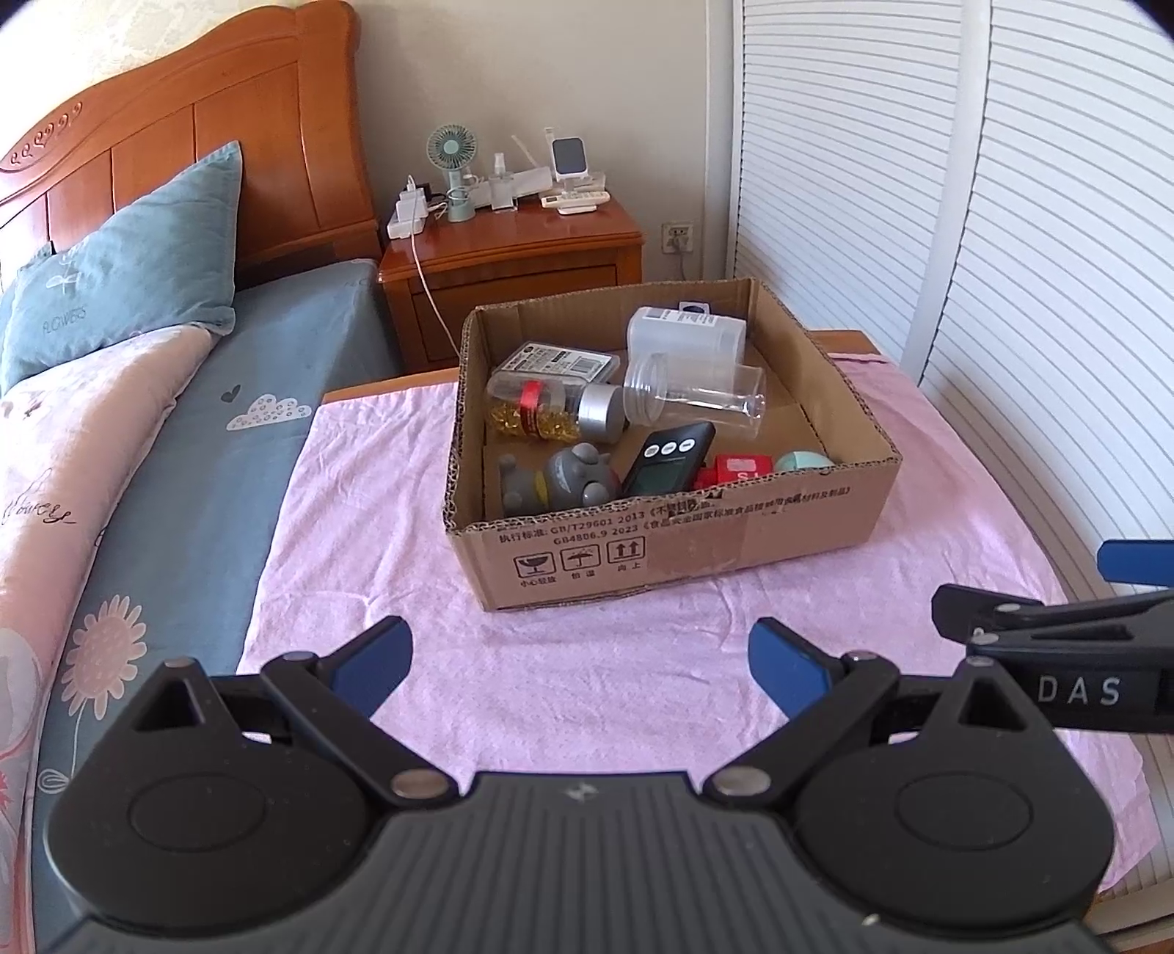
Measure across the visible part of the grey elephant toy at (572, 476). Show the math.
Physical span ≈ 6.6 cm
Edge pixels: (501, 488), (612, 470)
Span in pixels = √((612 - 501)² + (488 - 470)²) = 112 px
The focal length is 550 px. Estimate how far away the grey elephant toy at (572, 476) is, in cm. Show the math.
Distance from the camera = focal length · physical span / span in pixels = 550 · 6.6 / 112 = 32.4 cm
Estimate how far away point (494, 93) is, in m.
0.973
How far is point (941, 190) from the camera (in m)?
0.519
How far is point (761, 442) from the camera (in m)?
0.371
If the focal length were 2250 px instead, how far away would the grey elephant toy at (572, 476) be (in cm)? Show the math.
Distance from the camera = focal length · physical span / span in pixels = 2250 · 6.6 / 112 = 132.6 cm
